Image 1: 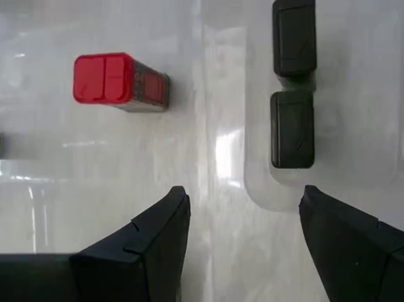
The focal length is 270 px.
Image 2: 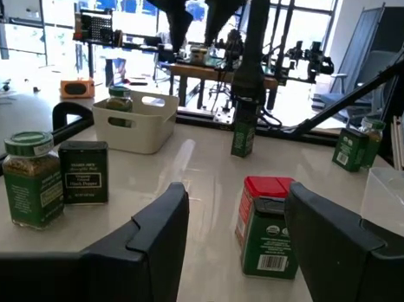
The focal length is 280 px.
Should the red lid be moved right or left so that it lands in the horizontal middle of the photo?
left
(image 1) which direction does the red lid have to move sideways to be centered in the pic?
right
